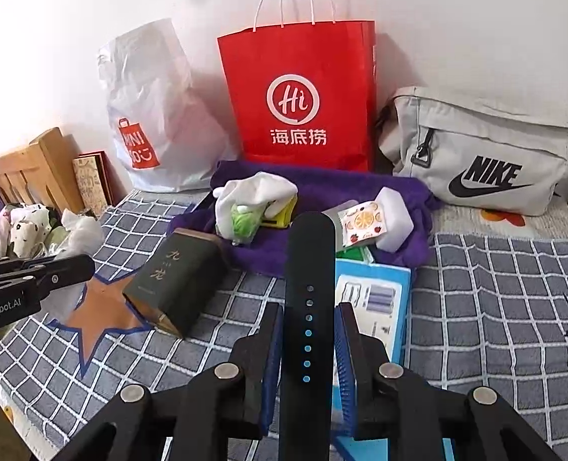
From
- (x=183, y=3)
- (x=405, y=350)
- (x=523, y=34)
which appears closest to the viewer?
(x=405, y=350)

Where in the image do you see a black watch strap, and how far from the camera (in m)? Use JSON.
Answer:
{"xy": [308, 293], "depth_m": 0.122}

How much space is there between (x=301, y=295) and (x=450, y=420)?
0.248ft

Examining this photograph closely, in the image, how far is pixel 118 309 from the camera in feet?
1.261

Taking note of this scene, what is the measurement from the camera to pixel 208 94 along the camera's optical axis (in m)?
0.614

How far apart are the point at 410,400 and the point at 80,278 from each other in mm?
209

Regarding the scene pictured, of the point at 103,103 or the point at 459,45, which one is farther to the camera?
the point at 103,103

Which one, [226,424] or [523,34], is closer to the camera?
[226,424]

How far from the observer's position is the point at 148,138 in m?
0.477

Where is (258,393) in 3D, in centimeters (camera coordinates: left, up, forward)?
(0.7, -4.0, 6.9)

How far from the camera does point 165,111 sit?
44.9cm

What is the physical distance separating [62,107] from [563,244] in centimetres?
132.0

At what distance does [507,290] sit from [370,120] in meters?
0.325

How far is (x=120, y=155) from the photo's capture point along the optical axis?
56.2 centimetres

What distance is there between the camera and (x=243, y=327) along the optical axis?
0.342m

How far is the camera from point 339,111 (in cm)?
44.2

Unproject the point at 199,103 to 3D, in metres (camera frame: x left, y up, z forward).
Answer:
(0.158, 0.232, 0.517)

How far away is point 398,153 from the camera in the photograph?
1.560ft
